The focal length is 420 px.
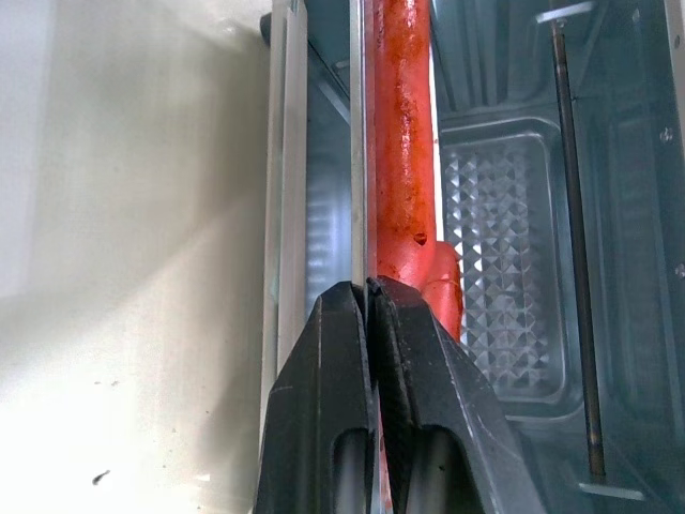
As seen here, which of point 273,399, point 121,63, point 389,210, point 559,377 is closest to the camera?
point 273,399

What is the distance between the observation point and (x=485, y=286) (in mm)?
304

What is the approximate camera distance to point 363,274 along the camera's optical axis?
3.68 inches

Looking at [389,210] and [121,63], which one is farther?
[121,63]

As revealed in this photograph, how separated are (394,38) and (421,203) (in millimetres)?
46

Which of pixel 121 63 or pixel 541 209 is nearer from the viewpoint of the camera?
pixel 121 63

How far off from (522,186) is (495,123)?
51 mm

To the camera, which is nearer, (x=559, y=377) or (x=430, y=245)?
(x=430, y=245)

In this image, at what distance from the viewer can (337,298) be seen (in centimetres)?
8.4

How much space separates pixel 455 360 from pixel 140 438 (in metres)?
0.145

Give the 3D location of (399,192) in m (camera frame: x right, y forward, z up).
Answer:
(0.016, 0.108, 0.016)

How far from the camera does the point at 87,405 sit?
0.476 ft

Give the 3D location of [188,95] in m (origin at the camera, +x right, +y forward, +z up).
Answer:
(-0.072, 0.206, 0.079)

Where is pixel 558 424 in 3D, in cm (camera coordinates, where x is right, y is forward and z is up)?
(14.5, 27.4, -11.0)

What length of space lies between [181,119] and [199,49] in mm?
41

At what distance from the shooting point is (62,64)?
0.150 m

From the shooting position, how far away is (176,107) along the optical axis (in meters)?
0.199

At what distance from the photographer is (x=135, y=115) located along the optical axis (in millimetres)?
180

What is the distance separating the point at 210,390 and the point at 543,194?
25.2 centimetres

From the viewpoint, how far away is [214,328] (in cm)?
20.2

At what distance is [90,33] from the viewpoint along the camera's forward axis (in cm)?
16.3

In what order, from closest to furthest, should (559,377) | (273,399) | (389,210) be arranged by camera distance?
(273,399)
(389,210)
(559,377)

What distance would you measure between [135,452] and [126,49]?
0.165 meters
